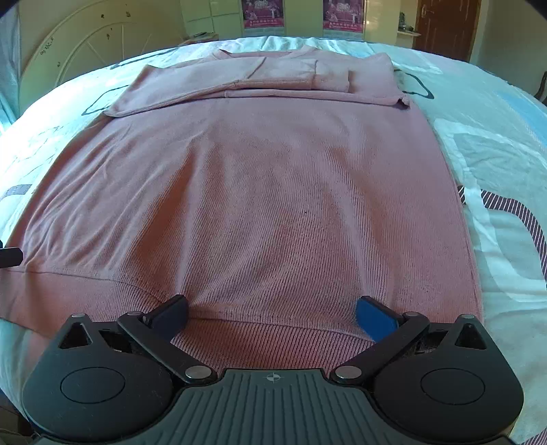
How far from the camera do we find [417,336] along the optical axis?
2.76 inches

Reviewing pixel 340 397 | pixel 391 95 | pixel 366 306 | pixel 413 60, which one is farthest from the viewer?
pixel 413 60

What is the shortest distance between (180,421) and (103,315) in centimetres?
14.1

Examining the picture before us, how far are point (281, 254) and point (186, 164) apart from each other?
0.425ft

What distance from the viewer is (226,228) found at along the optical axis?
0.586 feet

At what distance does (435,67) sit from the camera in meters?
0.39

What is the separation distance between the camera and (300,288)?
150 mm

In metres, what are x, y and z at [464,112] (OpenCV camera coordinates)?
(0.297, -0.194, 0.279)

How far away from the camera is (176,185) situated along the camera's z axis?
20.6 cm

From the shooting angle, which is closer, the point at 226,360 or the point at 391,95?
the point at 226,360

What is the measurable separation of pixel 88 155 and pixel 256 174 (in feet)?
0.82

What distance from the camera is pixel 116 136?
0.28m

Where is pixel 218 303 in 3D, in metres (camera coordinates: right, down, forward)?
(-0.033, 0.040, 0.146)

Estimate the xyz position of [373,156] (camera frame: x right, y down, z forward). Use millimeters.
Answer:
(91, -73, 214)

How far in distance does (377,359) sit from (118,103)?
491mm

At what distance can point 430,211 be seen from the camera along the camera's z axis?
0.18 meters

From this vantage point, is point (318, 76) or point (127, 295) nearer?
point (127, 295)

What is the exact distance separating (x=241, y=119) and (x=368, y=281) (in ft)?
0.71

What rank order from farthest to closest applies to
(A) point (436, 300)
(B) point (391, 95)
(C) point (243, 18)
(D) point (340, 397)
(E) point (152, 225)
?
1. (C) point (243, 18)
2. (B) point (391, 95)
3. (E) point (152, 225)
4. (A) point (436, 300)
5. (D) point (340, 397)

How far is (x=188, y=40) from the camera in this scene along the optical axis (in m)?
1.82

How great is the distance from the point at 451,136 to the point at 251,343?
0.32m

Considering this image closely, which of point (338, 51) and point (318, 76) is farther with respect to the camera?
point (338, 51)

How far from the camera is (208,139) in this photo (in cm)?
24.4
